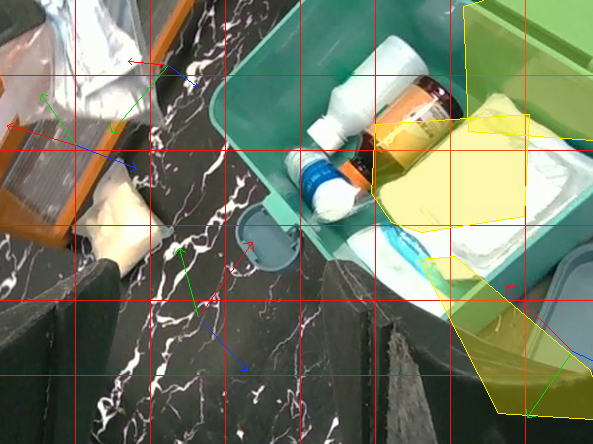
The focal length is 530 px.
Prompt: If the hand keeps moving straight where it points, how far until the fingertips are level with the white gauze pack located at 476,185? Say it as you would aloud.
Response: Thirteen centimetres

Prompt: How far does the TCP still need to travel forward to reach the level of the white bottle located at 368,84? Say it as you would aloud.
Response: Twenty-four centimetres

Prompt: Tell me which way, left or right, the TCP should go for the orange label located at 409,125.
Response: Right

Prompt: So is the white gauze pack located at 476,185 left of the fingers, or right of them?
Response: Right

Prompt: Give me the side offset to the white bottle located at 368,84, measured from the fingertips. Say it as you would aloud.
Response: Right: ten centimetres

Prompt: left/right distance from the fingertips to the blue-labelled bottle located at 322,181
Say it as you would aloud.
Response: Right: six centimetres

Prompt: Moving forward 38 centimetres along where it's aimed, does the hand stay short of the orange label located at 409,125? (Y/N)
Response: N

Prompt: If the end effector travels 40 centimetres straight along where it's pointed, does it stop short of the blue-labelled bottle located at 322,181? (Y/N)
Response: N

